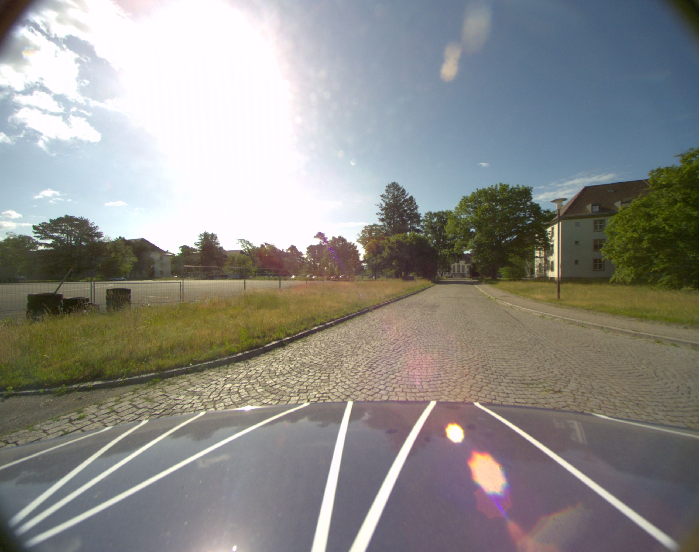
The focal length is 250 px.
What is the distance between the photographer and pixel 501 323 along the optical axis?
8663mm

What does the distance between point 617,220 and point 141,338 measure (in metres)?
30.0

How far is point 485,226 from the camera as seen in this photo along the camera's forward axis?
4228cm

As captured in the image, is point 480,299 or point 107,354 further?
point 480,299

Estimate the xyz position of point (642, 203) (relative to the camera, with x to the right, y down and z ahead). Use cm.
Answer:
(2105, -542, 1771)

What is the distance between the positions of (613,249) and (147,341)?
85.2ft

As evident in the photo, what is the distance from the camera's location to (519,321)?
30.0 ft

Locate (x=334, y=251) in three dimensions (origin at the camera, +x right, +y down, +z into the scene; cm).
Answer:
(-428, -718, 6364)

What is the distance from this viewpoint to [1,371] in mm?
3960

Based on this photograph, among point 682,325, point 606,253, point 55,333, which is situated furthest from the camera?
point 606,253

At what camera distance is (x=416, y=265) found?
56.9 metres

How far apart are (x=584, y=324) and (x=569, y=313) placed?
2290 mm

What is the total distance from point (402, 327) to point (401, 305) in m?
6.67

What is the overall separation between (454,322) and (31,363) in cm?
1025

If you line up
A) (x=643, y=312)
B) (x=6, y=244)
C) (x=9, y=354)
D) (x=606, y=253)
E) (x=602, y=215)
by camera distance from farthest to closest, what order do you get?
(x=6, y=244) > (x=602, y=215) > (x=606, y=253) > (x=643, y=312) > (x=9, y=354)

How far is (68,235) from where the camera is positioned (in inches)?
2713

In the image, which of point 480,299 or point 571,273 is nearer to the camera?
point 480,299

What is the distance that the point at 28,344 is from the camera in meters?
4.69

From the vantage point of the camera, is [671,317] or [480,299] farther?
[480,299]

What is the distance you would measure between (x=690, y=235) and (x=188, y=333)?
29630 mm

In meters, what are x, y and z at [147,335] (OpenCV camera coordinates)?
(-4.88, 1.36, 5.89)

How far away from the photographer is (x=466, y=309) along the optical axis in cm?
1226

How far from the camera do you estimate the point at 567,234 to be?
148 ft
